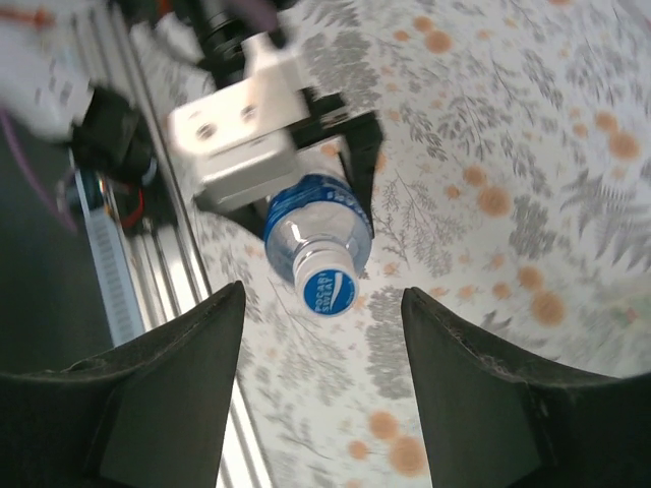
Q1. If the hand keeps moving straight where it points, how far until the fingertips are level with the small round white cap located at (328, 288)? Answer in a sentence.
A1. Projected onto the approach axis, the distance from the fingertips to the small round white cap located at (328, 288) comes to 2.3cm.

